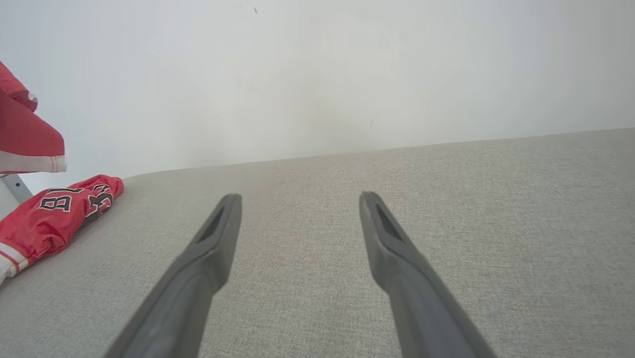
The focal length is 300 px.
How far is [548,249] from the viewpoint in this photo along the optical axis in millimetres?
216

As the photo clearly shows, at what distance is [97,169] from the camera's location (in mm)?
886

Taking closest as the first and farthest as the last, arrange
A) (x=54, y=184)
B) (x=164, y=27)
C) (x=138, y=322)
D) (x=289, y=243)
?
(x=138, y=322) < (x=289, y=243) < (x=164, y=27) < (x=54, y=184)

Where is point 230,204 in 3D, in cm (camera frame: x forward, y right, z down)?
(10.2, -3.1, 0.9)

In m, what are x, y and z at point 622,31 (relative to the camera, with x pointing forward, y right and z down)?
(0.433, 0.458, -0.222)

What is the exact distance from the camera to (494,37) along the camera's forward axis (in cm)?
48.3

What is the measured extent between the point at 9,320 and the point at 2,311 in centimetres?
3.0

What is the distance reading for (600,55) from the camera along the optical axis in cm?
45.4

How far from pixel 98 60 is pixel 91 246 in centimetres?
55.8

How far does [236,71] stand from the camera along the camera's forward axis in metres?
0.626

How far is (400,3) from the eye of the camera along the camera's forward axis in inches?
19.54

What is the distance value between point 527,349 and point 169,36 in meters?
0.759

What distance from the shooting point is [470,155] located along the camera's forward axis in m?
0.369

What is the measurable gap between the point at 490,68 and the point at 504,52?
0.030m

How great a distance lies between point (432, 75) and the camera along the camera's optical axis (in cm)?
53.3

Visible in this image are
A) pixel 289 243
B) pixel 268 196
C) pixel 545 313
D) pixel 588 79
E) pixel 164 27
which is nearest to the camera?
pixel 545 313

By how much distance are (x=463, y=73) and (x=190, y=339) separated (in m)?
0.578

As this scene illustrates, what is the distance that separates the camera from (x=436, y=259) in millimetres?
231

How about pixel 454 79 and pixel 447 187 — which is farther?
pixel 454 79

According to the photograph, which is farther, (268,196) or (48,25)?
(48,25)

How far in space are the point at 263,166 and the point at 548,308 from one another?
41.0cm

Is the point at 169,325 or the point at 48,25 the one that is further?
the point at 48,25

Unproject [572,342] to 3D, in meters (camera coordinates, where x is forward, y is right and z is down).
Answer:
(0.160, 0.147, 0.094)
